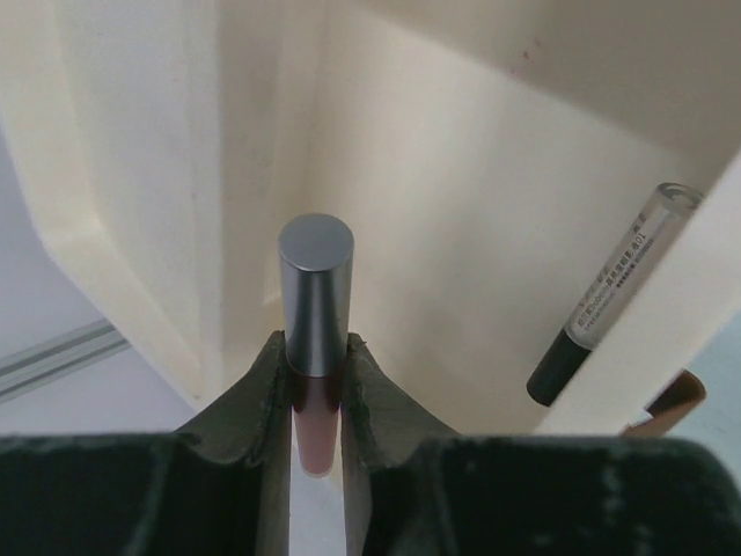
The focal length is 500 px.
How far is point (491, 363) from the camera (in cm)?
21.2
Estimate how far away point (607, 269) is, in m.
0.151
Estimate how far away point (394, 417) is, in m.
0.081
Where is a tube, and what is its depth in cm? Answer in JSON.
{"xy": [674, 202], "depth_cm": 13.3}
